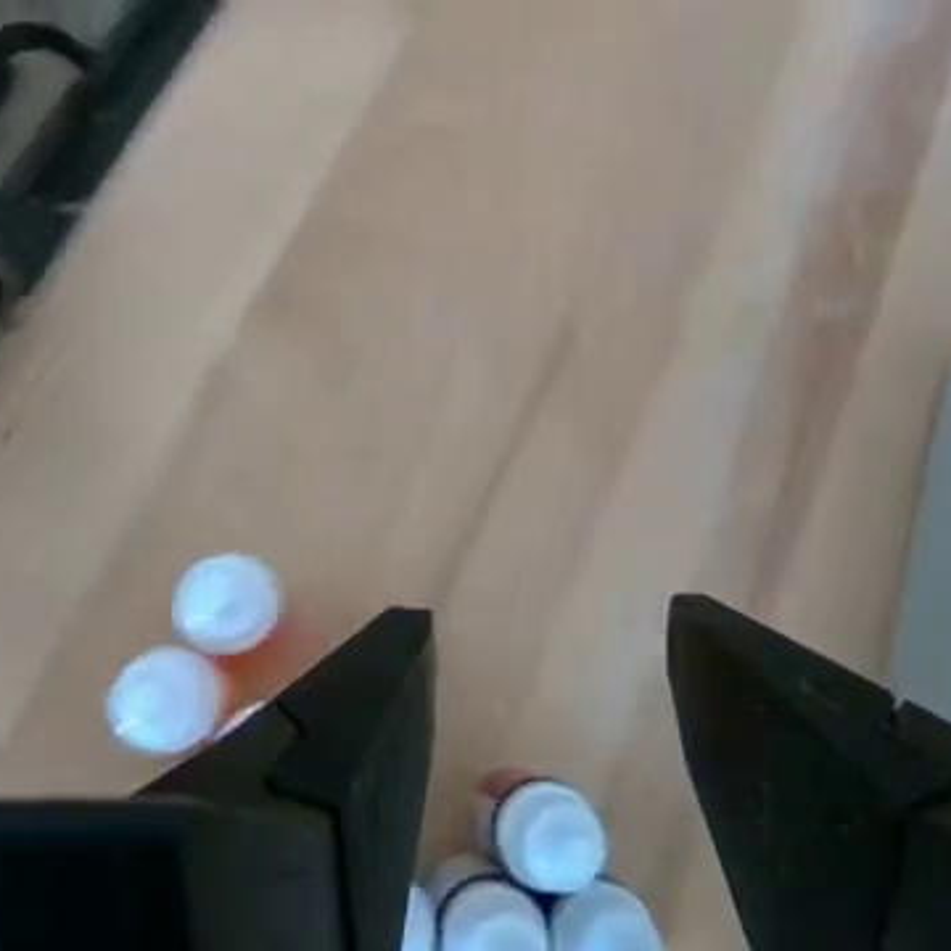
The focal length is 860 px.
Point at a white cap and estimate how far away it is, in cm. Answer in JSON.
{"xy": [231, 585], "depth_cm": 14.0}
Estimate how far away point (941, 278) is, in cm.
22.7
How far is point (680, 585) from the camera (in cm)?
19.6
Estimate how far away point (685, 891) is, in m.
0.180
